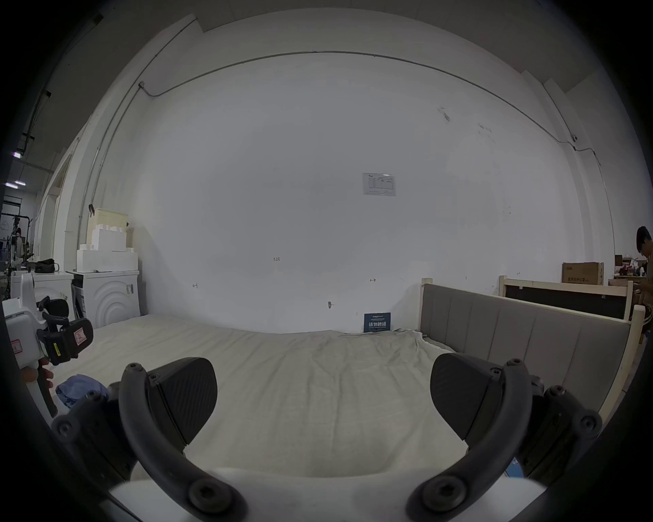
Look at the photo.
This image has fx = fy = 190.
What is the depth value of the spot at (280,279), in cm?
119.6 centimeters
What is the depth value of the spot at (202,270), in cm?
119.9 centimeters
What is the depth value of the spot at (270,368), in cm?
68.0 centimeters
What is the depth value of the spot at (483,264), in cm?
118.5 centimeters
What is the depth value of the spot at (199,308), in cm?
119.2 centimeters
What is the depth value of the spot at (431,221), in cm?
119.6 centimeters
